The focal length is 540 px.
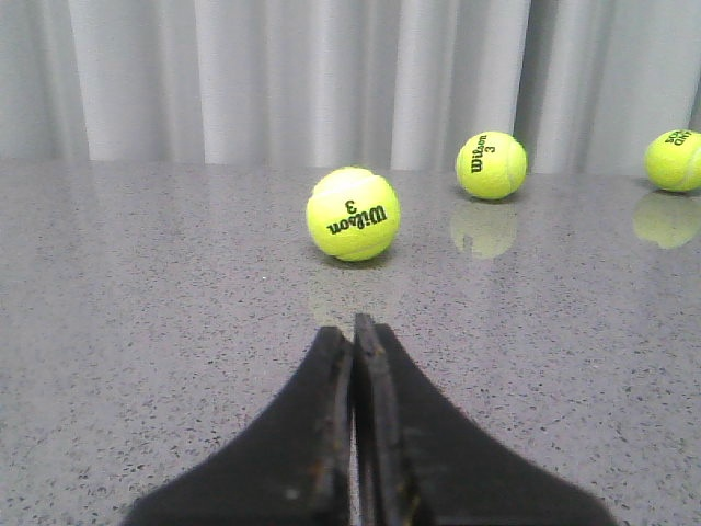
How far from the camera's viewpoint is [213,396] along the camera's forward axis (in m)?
0.251

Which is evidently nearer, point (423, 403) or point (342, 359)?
point (423, 403)

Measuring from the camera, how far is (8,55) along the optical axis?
0.635m

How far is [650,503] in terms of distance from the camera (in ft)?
0.653

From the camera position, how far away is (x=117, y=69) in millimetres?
630

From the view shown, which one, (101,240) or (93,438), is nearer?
(93,438)

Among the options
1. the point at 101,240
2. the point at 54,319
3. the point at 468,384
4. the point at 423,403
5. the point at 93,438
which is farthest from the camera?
the point at 101,240

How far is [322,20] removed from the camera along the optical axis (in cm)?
59.9

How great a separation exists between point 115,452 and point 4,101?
1.951 feet

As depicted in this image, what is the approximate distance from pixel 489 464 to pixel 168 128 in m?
0.670

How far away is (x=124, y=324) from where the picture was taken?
310 mm

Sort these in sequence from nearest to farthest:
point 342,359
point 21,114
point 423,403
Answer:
point 423,403
point 342,359
point 21,114

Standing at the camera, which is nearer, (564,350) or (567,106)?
(564,350)

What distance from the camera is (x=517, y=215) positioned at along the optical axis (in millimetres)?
503

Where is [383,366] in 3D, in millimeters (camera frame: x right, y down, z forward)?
(6, 23, 98)

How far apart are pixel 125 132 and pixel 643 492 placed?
636 millimetres

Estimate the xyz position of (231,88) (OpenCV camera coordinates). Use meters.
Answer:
(-0.141, -0.177, 0.635)

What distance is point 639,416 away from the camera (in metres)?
0.243

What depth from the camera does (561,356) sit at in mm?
287

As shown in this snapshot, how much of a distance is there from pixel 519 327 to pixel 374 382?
24.2cm

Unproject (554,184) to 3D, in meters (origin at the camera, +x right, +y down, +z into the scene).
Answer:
(0.229, -0.061, 0.609)

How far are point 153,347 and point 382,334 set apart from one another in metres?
0.211

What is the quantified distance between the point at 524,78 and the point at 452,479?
65.5 cm
